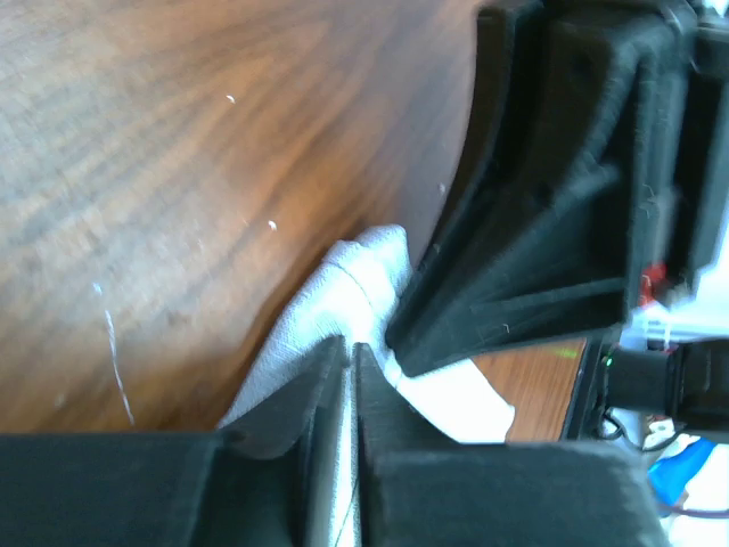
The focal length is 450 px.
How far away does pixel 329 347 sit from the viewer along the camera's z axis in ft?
0.444

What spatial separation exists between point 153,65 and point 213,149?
0.93 inches

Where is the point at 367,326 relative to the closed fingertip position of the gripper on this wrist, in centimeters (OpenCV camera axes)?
(0.7, -0.7, 0.7)

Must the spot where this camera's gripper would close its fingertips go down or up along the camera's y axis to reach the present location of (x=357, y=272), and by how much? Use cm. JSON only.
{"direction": "up", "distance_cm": 2.6}

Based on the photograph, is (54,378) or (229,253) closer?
(54,378)

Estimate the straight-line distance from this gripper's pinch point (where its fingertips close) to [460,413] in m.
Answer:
0.092

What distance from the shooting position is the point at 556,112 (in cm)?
11.0

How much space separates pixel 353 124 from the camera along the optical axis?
0.163 meters

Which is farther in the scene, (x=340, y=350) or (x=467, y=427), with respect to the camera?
(x=467, y=427)

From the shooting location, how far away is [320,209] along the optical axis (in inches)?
5.97

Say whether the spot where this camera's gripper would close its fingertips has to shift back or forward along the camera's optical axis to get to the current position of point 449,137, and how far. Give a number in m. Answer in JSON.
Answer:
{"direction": "forward", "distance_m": 0.068}

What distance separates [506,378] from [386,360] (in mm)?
144

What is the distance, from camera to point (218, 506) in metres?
0.038

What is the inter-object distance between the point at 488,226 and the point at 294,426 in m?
0.086

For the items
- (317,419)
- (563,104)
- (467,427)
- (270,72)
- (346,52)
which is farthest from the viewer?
(467,427)

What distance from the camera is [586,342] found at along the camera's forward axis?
0.441 m

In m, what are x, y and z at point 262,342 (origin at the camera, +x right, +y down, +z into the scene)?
(-0.033, 0.020, 0.135)

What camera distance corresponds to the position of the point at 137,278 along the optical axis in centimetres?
10.6

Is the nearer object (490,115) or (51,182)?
(51,182)

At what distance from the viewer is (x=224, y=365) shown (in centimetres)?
12.5

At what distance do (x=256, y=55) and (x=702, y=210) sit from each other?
0.135 m

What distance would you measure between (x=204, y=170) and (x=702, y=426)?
449 mm

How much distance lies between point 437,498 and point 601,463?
13mm

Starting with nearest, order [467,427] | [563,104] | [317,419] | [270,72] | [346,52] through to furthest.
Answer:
[317,419] < [563,104] < [270,72] < [346,52] < [467,427]

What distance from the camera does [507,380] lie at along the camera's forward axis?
0.286m

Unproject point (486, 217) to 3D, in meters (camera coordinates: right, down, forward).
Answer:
(0.039, -0.020, 0.149)

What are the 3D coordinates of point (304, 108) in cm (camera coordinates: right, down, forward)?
(-2.2, -5.5, 14.4)
